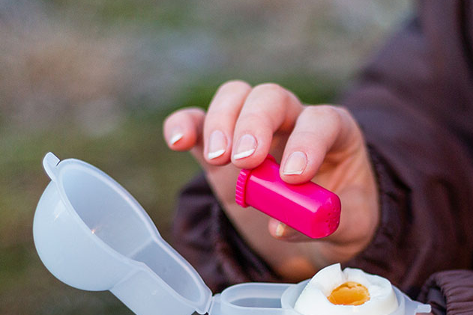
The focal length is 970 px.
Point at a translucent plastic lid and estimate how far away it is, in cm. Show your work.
Location: (112, 245)
Opposite edges: (43, 166), (204, 313)
Size in pixels = sqrt((204 - 43)**2 + (313 - 166)**2) = 218 px
Physical size ~ 9.8 cm
Depth = focal length * physical size / size in pixels = 970 * 9.8 / 218 = 43.6 cm
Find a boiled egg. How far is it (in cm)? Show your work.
Location: (346, 295)
Opposite edges: (299, 295), (396, 296)
Size in pixels = sqrt((396 - 299)**2 + (296 - 295)**2) = 97 px
Physical size ~ 4.3 cm
Depth = focal length * physical size / size in pixels = 970 * 4.3 / 97 = 43.0 cm
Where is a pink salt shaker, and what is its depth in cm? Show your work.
Location: (289, 200)
Opposite edges: (238, 176), (339, 223)
Size in pixels = sqrt((339 - 238)**2 + (223 - 176)**2) = 111 px
Physical size ~ 5.0 cm
Depth = focal length * physical size / size in pixels = 970 * 5.0 / 111 = 43.7 cm
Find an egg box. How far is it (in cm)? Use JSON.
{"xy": [174, 290], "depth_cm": 43.3}
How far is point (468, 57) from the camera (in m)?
0.597
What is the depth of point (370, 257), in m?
0.528
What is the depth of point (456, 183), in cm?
58.6
